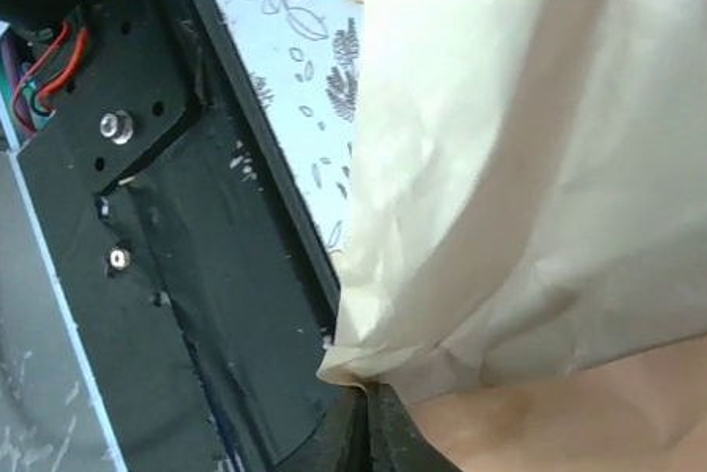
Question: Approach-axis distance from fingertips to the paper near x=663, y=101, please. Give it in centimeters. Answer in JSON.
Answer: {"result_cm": 4.0}

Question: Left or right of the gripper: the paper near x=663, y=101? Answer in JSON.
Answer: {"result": "right"}

